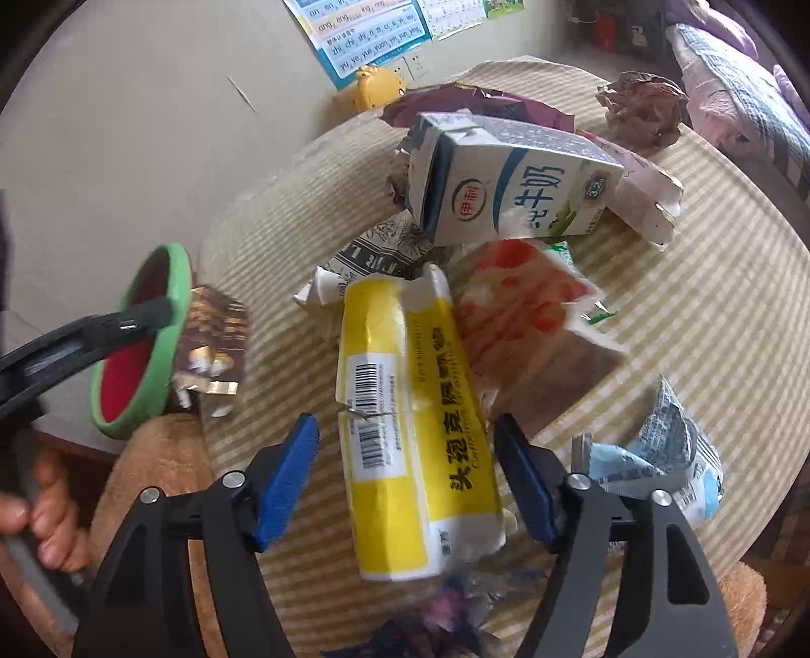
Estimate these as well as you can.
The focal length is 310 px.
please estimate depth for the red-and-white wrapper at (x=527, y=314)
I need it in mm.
Approx. 101 mm.

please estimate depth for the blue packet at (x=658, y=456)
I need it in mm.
Approx. 88 mm.

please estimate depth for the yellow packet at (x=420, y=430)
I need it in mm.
Approx. 100 mm.

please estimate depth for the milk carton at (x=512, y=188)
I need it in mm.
Approx. 111 mm.

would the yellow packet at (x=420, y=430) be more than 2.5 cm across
Yes.

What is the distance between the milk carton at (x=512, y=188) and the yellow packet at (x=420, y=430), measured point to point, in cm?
Approx. 10.0 cm.

